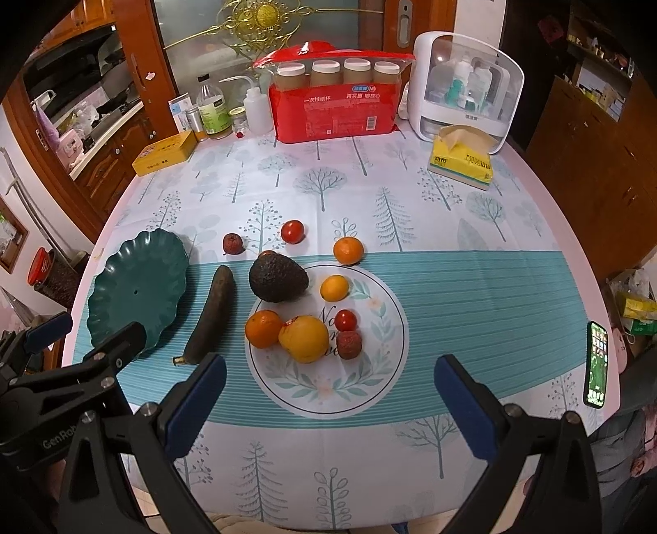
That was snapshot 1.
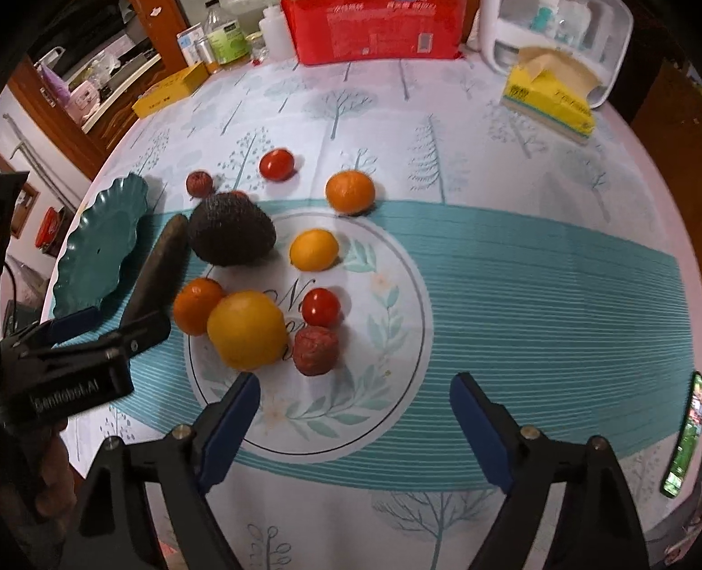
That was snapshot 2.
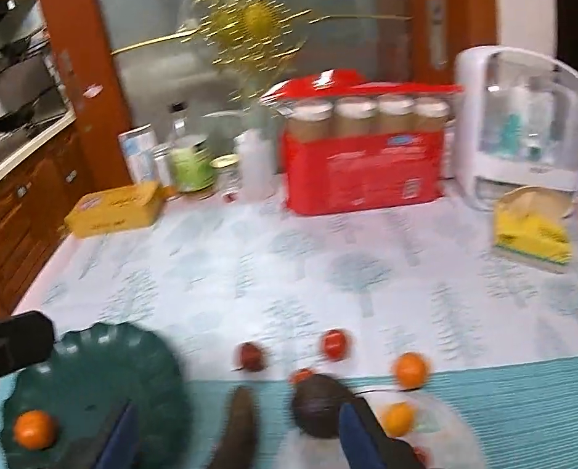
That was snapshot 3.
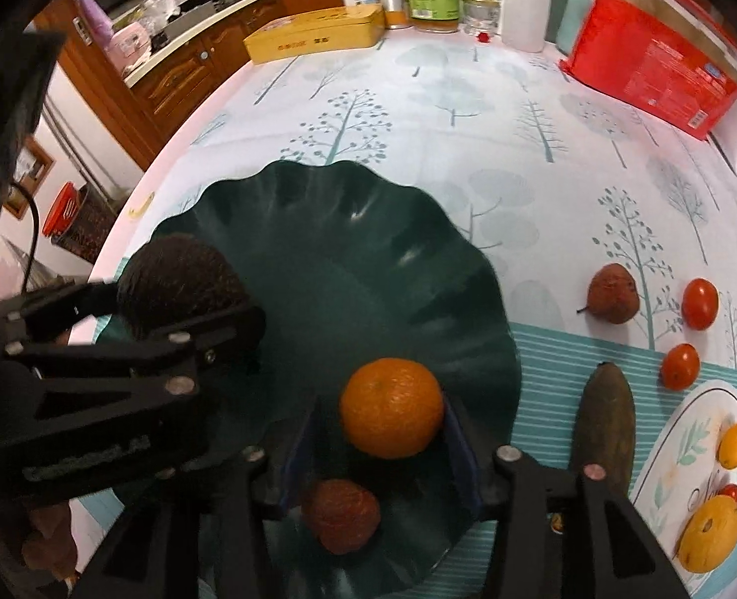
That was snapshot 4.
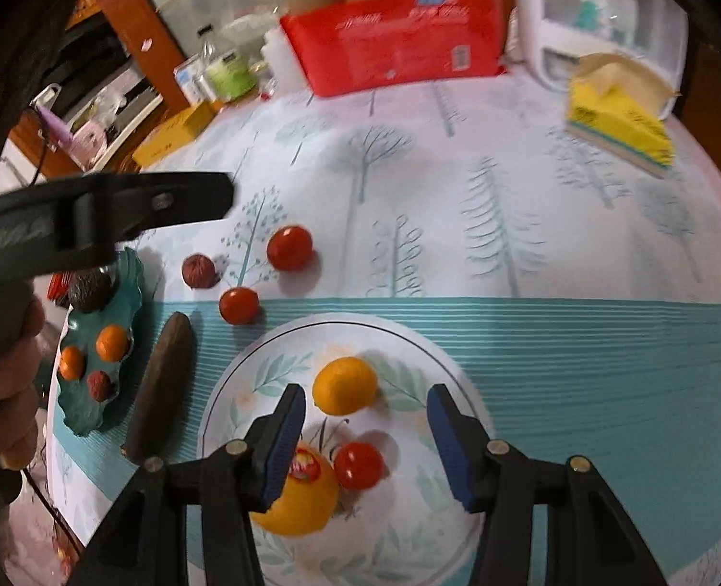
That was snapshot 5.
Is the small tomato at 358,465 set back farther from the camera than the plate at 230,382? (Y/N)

N.

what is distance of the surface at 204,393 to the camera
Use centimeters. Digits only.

18.8

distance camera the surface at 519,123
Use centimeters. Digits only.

24.5

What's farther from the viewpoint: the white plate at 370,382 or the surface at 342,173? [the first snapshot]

surface at 342,173

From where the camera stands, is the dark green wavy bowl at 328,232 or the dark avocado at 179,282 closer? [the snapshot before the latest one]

dark avocado

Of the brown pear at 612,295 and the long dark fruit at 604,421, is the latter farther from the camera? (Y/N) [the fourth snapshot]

N.

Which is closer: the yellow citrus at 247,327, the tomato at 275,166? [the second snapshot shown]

yellow citrus

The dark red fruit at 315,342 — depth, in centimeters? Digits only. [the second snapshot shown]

16.1

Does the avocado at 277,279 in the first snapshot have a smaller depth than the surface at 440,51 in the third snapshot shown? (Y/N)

Y.

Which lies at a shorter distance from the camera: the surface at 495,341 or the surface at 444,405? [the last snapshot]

surface at 444,405

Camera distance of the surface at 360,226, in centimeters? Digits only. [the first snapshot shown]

37.4

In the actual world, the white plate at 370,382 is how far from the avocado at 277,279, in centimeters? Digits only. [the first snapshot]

15.6

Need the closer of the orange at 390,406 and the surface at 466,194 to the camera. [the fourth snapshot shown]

orange at 390,406

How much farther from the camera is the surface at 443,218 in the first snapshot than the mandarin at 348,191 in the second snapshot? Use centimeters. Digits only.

18.2

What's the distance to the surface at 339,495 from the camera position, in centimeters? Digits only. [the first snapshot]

20.2

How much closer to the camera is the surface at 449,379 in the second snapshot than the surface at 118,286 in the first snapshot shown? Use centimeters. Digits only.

15.8

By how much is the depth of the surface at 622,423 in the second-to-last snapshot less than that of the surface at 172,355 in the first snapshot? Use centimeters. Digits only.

19.5

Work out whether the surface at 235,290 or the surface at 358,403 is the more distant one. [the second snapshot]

surface at 235,290

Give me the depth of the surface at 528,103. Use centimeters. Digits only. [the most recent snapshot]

26.3

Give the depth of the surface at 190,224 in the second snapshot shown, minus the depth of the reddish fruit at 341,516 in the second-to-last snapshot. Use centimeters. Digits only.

9.4

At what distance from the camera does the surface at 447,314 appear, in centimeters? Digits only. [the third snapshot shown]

43.0

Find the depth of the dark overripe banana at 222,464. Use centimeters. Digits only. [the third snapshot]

26.7

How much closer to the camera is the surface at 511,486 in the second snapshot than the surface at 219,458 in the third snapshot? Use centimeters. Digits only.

22.4

